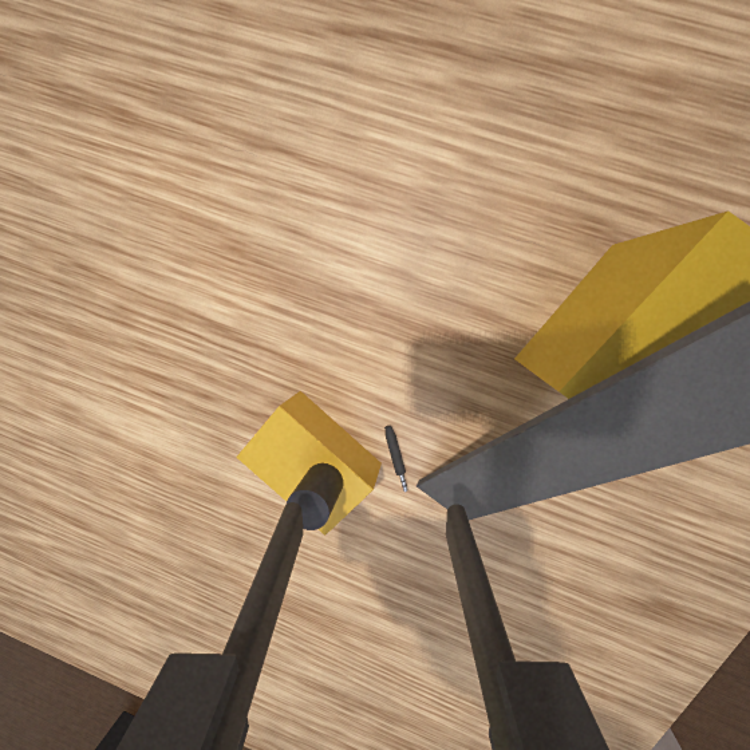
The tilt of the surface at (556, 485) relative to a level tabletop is 36 degrees.
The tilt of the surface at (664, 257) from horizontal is 90 degrees.
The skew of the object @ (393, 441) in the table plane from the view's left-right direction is 74 degrees.
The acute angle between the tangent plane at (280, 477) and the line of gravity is 90 degrees.
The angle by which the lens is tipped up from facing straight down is 16 degrees.
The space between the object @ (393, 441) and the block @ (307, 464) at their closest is 0.9 centimeters.
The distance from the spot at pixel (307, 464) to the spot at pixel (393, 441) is 5.7 centimeters.
